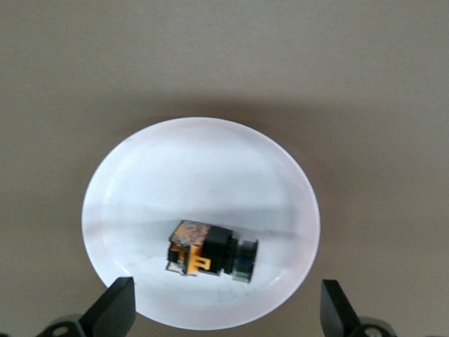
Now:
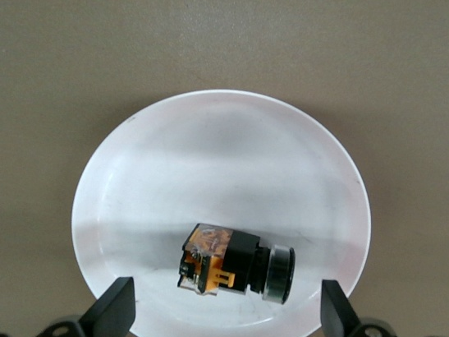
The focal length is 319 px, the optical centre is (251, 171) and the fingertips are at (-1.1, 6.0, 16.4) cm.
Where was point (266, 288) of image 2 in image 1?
[234, 270]
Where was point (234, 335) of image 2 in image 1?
[212, 310]
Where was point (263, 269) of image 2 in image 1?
[232, 256]
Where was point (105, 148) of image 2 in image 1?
[107, 162]
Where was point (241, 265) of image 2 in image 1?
[215, 253]
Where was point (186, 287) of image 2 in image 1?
[173, 270]
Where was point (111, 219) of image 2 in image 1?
[113, 217]
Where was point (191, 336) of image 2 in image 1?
[177, 311]
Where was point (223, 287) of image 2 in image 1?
[201, 270]
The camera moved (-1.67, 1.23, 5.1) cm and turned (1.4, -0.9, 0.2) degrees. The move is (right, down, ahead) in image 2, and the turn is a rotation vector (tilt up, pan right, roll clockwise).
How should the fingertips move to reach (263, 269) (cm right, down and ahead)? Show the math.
Same point in image 1: (232, 256)
Lens distortion: small
Without the rotation = (232, 256) rotated by (-1.4, 0.9, -0.2) degrees = (237, 264)
Shift in x = 237 - 263 = -26 px
Pixels from centre = 237 - 251 = -14 px
Depth = (focal length * move right - pixels from centre * move ahead) / shift = (319 * (-1.67) - (-14) * 5.1) / (-26) = (-532.73 - (-71.4)) / (-26) = -461.33 / (-26) = 17.7 cm
Right of the camera = (x - centre x) * depth / focal length = (263 - 251) * 17.7 / 319 = 0.7 cm
Down from the camera = (y - centre y) * depth / focal length = (269 - 171) * 17.7 / 319 = 5.4 cm
Offset = (right, down, depth) - fingertips = (0.7, 5.4, 17.7) - (-1.1, 6.0, 16.4) = (1.8, -0.6, 1.3) cm
Would the fingertips close on that exact spot? maybe
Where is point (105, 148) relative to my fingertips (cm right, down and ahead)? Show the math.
Same point in image 1: (107, 162)
Lens distortion: small
Without the rotation = (107, 162) rotated by (-1.4, 0.9, -0.2) degrees = (113, 170)
Shift in y = 170 - 148 = 22 px
Pixels from centre = 170 - 171 = -1 px
Depth = (focal length * move down - pixels from centre * move ahead) / shift = (319 * 1.23 - (-1) * 5.1) / 22 = (392.37 - (-5.1)) / 22 = 397.47 / 22 = 18.1 cm
Right of the camera = (x - centre x) * depth / focal length = (105 - 251) * 18.1 / 319 = -8.3 cm
Down from the camera = (y - centre y) * depth / focal length = (148 - 171) * 18.1 / 319 = -1.3 cm
Offset = (right, down, depth) - fingertips = (-8.3, -1.3, 18.1) - (-1.1, 6.0, 16.4) = (-7.2, -7.3, 1.7) cm
Would the fingertips close on that exact spot? no
